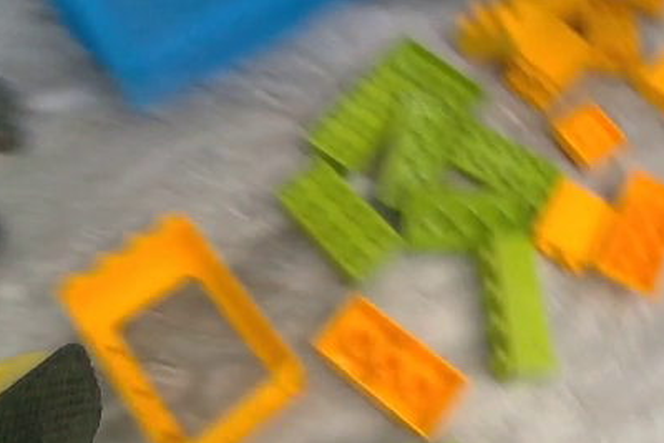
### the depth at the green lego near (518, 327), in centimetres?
29

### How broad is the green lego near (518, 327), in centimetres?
3

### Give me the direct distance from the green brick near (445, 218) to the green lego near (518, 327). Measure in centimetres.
7

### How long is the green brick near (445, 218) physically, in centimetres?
7

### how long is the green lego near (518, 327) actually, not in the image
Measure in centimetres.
7

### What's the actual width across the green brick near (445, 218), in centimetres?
3

